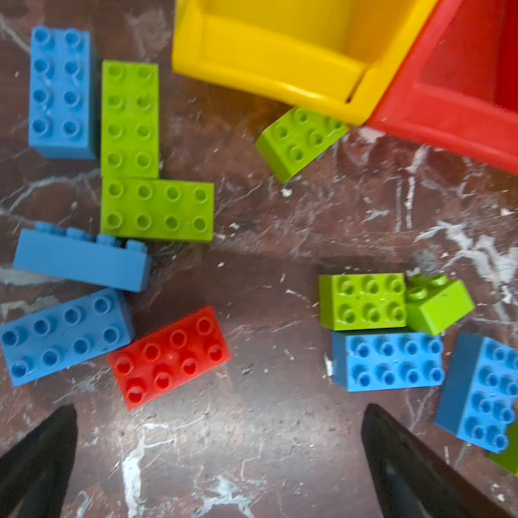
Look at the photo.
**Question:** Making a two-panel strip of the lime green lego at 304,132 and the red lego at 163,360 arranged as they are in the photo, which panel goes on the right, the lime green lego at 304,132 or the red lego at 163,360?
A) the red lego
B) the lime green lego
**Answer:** B

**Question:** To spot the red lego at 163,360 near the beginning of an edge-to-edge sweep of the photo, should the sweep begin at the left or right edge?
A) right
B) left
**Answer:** B

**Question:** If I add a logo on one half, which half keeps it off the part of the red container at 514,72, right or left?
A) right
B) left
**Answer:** B

